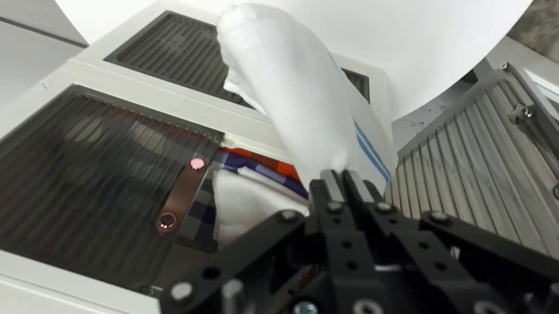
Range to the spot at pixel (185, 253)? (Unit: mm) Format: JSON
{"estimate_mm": 600}
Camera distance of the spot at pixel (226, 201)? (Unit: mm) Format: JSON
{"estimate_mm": 423}
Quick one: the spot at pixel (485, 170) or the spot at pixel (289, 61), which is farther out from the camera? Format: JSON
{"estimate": "spot at pixel (485, 170)"}
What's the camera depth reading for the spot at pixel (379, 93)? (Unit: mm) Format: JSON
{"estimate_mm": 564}
